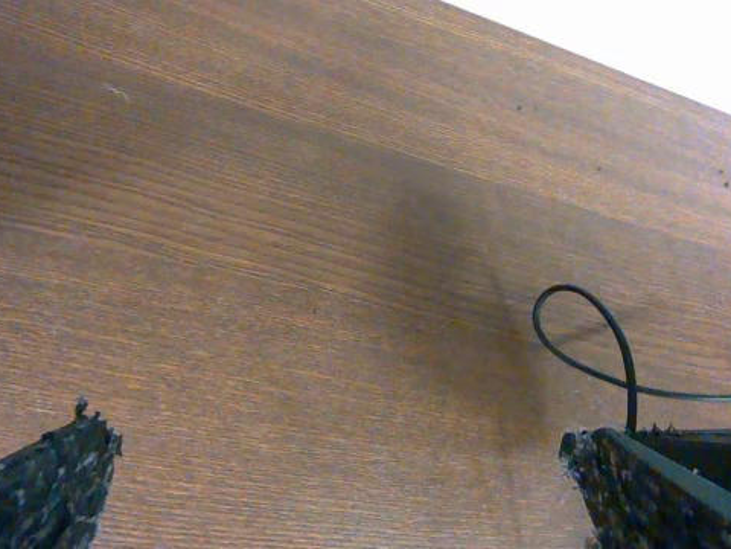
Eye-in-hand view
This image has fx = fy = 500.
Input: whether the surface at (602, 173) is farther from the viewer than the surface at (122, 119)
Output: yes
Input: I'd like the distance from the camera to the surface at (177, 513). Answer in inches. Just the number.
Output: 8.5
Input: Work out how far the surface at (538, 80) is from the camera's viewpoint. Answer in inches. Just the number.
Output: 15.1
